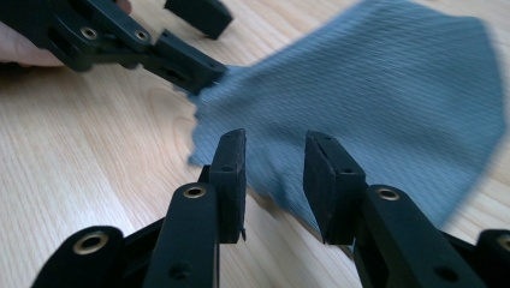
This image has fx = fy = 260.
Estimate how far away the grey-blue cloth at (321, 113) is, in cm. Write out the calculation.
True span ≈ 17.4 cm
Edge pixels: (196, 116), (502, 110)
Apparent span = √((502 − 196)² + (116 − 110)²) = 306 px
Depth = focal length × true span ÷ apparent span = 260 × 17.4 ÷ 306 = 14.8 cm
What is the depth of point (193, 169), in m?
0.135
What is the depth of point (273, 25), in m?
0.195
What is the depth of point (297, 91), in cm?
14.4
